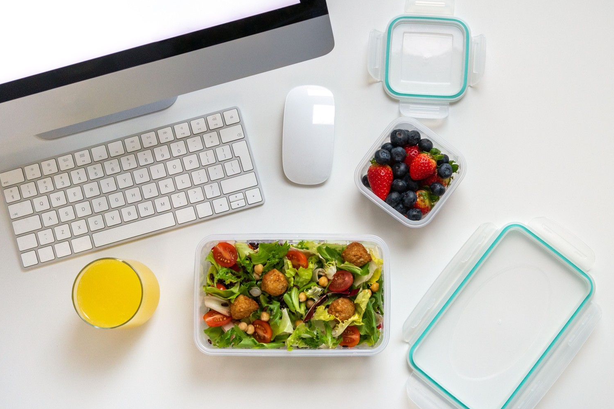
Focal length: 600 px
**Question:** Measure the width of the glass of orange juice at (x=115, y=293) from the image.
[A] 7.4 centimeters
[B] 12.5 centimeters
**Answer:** A

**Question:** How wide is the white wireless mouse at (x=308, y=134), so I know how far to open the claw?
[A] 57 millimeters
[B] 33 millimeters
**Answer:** A

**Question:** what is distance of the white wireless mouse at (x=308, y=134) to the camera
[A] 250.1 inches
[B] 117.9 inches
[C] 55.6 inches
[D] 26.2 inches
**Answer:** D

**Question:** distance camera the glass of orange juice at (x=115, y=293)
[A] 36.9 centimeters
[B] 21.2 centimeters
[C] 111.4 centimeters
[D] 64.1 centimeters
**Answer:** D

